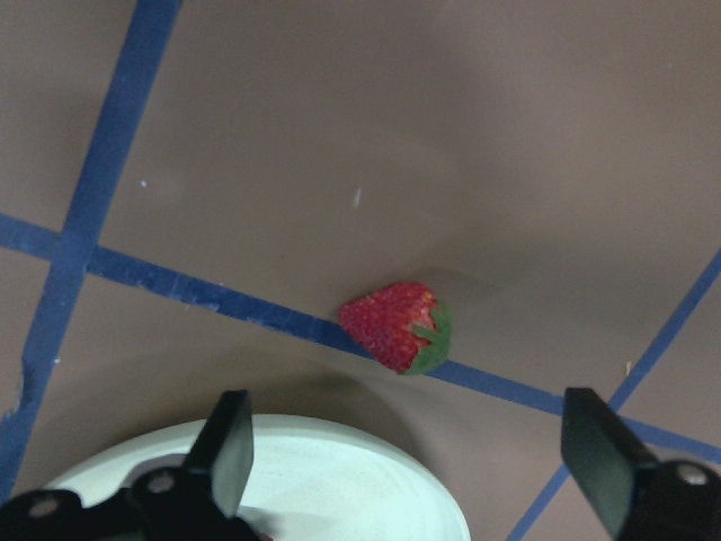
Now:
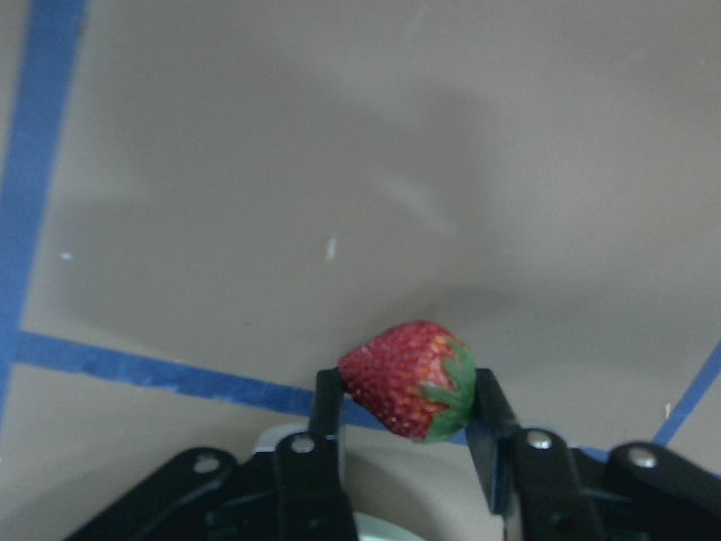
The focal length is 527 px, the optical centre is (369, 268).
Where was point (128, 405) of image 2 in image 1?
[177, 319]
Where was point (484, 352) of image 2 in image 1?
[476, 300]
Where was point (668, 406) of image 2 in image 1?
[629, 364]
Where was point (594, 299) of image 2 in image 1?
[570, 262]
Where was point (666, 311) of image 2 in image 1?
[630, 279]
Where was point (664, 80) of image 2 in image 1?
[637, 79]
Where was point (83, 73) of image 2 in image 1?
[176, 32]
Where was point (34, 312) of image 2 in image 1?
[110, 230]
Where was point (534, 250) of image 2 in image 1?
[523, 214]
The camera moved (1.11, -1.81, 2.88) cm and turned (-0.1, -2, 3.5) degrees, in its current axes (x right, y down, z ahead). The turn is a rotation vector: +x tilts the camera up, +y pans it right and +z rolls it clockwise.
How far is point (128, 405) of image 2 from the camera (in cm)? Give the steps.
Match in image 1: (177, 319)
Lens distortion: small
With the camera's turn undone = (177, 319) rotated by (0.1, 2, -3.5) degrees = (201, 328)
Shift in y = 328 - 405 = -77 px
Pixels from centre = 328 - 268 = 60 px
Depth = (focal length · move down - pixels from centre · move ahead) / shift = (527 · (-1.81) - 60 · 2.88) / (-77) = (-953.87 - 172.8) / (-77) = -1126.67 / (-77) = 14.6 cm
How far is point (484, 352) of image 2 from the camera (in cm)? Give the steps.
Match in image 1: (476, 300)
Lens distortion: small
With the camera's turn undone = (476, 300) rotated by (0.1, 2, -3.5) degrees = (497, 292)
Shift in y = 292 - 352 = -60 px
Pixels from centre = 292 - 268 = 24 px
Depth = (focal length · move down - pixels from centre · move ahead) / shift = (527 · (-1.81) - 24 · 2.88) / (-60) = (-953.87 - 69.12) / (-60) = -1022.99 / (-60) = 17.0 cm
